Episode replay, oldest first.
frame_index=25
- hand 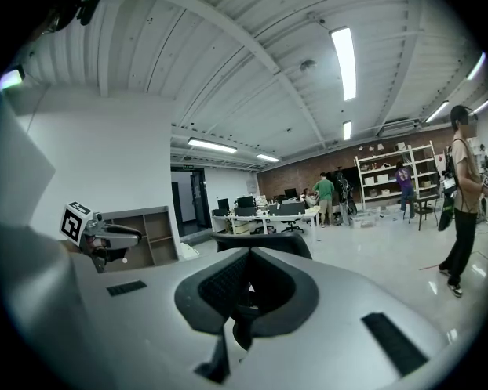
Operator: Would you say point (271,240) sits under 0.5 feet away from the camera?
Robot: No
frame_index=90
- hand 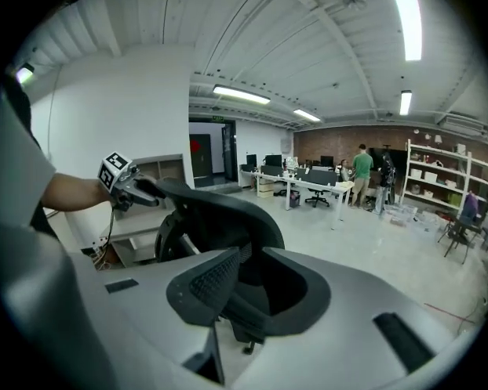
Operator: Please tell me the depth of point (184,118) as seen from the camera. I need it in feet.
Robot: 3.9 feet
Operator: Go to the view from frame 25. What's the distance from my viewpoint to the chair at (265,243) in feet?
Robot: 1.1 feet
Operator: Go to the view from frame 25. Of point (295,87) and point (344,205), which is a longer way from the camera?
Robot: Point (344,205)
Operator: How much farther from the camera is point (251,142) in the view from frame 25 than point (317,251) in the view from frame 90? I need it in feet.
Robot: 6.6 feet
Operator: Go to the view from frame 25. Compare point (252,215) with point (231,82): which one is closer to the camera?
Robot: Point (231,82)
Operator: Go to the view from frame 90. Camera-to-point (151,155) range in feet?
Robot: 3.6 feet
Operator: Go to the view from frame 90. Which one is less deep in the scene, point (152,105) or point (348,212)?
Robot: Point (152,105)
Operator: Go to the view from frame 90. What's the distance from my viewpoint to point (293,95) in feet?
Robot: 8.1 feet
